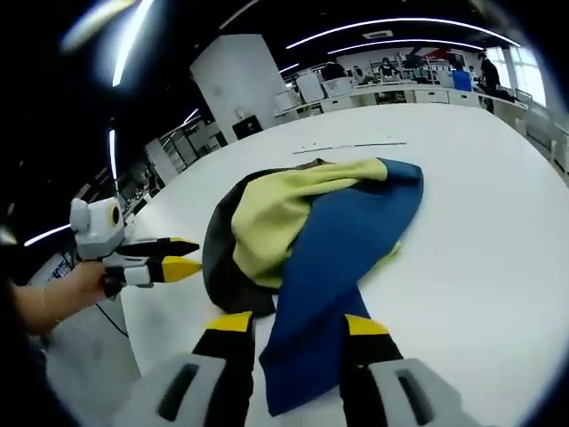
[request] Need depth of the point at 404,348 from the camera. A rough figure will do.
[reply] 9 cm.
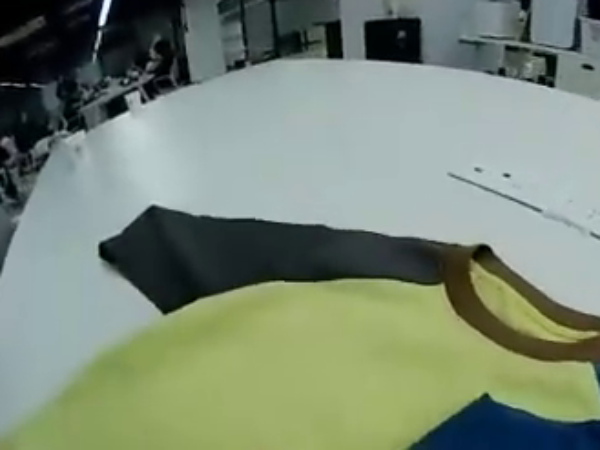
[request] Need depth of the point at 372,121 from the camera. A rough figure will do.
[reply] 62 cm.
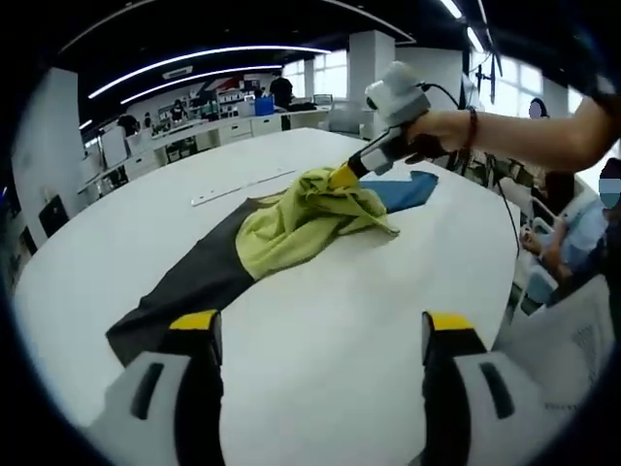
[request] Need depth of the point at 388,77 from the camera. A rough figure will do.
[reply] 19 cm.
